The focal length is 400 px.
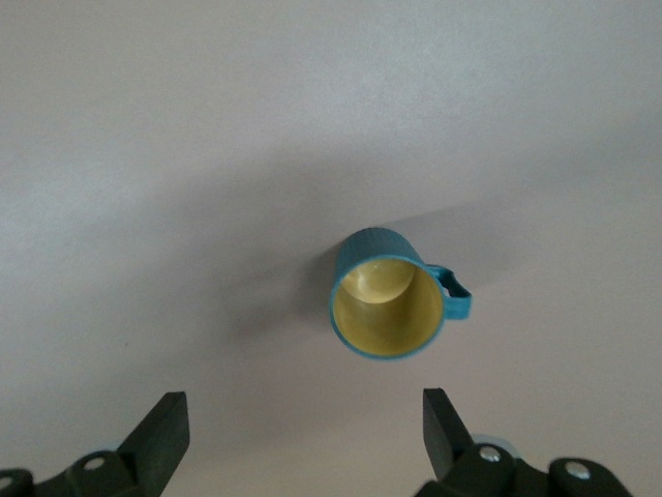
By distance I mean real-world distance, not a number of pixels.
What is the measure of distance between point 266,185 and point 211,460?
1.058 ft

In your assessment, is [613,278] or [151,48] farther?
[613,278]

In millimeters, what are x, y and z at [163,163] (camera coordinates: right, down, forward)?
(-153, -79, 360)

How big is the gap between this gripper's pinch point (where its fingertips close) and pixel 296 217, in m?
0.23

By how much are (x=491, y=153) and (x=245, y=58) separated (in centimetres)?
22.8

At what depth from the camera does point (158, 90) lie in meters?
0.34

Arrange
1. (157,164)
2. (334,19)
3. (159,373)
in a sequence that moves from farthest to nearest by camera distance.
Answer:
(159,373) → (157,164) → (334,19)

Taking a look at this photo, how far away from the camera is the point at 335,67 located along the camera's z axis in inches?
13.22

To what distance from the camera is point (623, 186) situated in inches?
14.22

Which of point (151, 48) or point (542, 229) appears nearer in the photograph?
point (151, 48)

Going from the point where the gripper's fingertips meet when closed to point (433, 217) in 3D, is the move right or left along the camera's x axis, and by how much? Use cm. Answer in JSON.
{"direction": "right", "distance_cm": 10.4}

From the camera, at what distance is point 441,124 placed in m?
0.35

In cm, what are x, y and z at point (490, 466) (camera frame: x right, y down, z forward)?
(3.9, 5.4, 10.0)

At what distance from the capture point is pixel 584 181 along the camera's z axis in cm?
36.0

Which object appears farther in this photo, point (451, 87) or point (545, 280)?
point (545, 280)

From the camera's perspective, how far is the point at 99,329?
0.41 metres

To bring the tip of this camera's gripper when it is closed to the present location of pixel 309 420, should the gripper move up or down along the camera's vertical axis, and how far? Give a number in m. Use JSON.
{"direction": "down", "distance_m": 0.128}

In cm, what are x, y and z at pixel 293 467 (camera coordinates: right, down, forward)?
(-4.6, 25.0, 45.7)

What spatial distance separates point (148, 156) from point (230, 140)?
77 millimetres

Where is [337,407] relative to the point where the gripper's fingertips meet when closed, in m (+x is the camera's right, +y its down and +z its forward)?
(0.015, 0.111, 0.269)

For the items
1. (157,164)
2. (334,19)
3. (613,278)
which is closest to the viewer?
(334,19)

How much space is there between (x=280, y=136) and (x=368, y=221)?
11.0 cm

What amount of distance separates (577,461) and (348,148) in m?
0.30

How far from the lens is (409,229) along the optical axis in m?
0.38

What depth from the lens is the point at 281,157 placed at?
0.36 meters

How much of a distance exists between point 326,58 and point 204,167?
0.14m

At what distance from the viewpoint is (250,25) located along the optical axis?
0.33 metres
